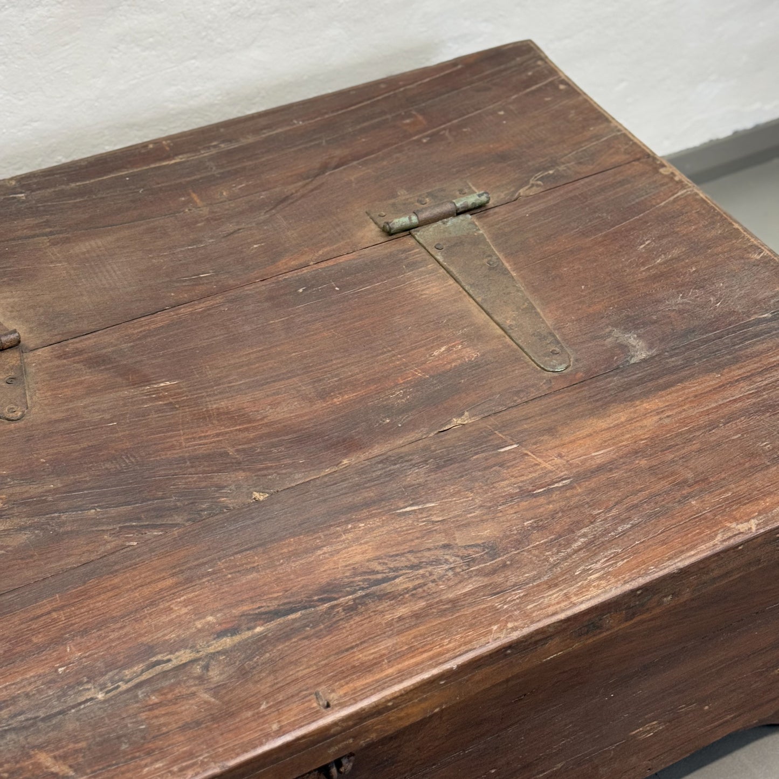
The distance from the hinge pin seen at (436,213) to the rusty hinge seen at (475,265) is seven centimetres.
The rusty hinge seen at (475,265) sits one hundred thirty-two centimetres from the camera.
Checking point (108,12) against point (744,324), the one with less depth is point (744,324).
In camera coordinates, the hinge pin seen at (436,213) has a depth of one hundred thirty-six centimetres.
